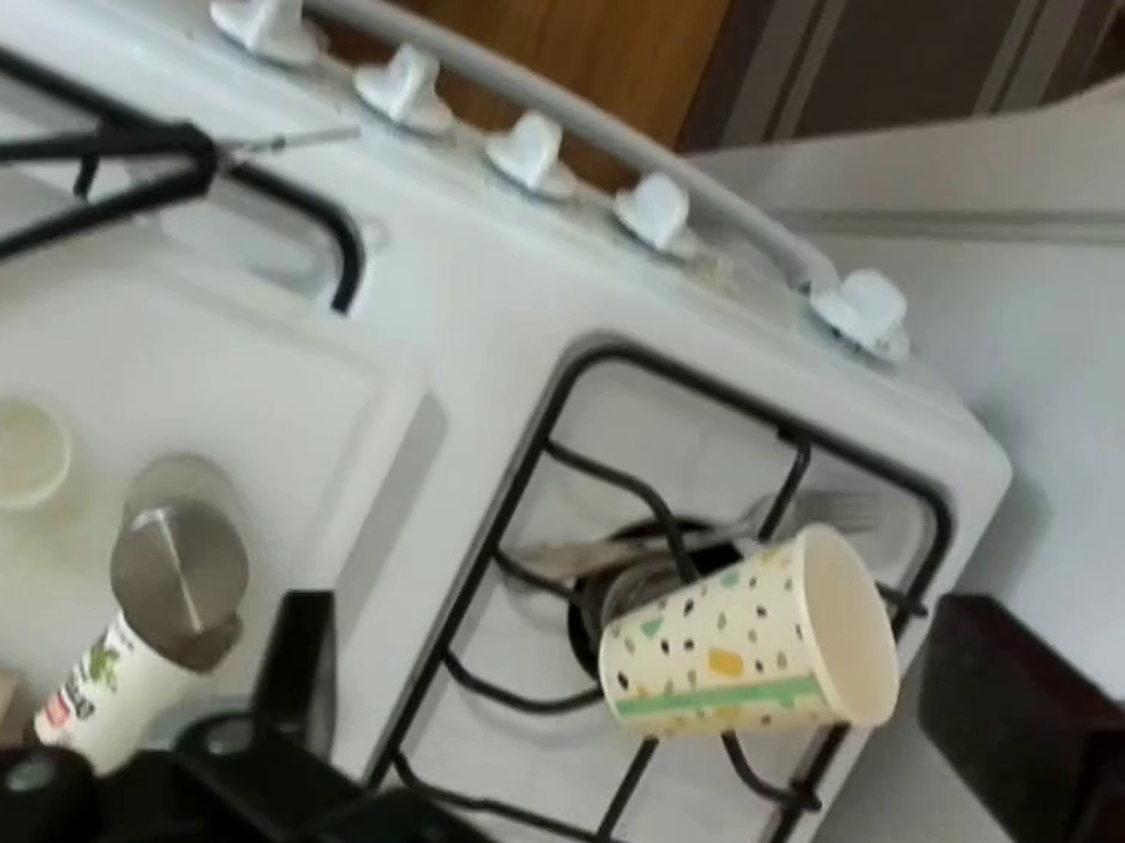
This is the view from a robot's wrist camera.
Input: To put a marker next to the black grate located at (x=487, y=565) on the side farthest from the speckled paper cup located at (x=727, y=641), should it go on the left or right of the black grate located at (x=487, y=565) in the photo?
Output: Left.
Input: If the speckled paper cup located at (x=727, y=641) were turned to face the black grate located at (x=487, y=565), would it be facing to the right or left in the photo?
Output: Left.
